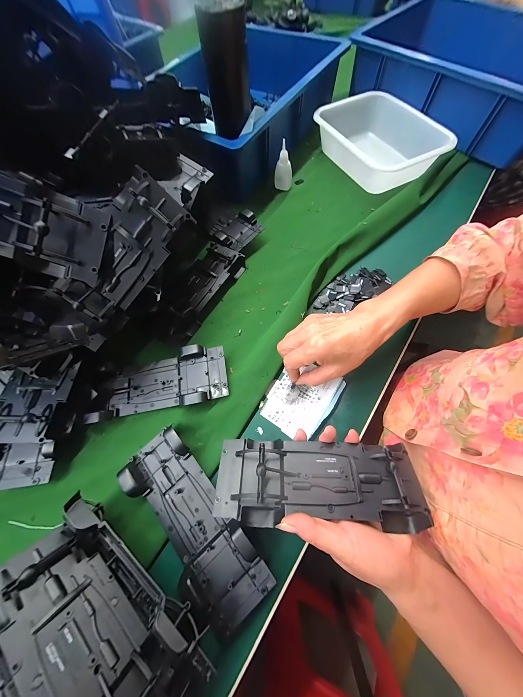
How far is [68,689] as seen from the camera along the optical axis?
167mm

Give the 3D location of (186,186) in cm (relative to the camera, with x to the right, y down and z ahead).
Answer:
(-9.7, -20.8, 30.2)

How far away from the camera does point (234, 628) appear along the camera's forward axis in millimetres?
217

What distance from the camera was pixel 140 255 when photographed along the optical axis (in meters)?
0.254

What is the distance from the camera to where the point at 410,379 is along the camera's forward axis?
350mm

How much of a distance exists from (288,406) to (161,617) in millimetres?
223

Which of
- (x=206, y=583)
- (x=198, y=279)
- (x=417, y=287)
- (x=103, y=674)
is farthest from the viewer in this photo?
(x=198, y=279)

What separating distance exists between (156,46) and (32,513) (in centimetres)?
104.6

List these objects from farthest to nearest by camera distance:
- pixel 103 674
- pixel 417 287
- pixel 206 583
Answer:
1. pixel 417 287
2. pixel 206 583
3. pixel 103 674

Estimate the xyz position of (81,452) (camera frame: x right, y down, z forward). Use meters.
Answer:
(-0.230, 0.133, 0.301)

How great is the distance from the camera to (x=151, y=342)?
1.156ft

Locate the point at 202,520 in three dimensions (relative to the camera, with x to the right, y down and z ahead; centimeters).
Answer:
(-6.4, 18.7, 25.5)

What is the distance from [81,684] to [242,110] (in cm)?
67.4

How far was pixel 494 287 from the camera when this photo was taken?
26.1 cm

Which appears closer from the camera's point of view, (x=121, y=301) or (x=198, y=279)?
(x=121, y=301)

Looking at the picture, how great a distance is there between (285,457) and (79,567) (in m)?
0.215

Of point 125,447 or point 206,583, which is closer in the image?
point 206,583

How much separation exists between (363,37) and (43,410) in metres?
0.900

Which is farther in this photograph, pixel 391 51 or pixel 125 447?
pixel 391 51

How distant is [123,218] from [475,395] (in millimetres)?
393

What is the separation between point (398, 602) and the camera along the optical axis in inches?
7.64

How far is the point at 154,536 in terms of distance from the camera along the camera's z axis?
0.255 meters

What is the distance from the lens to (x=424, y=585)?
19.7 centimetres
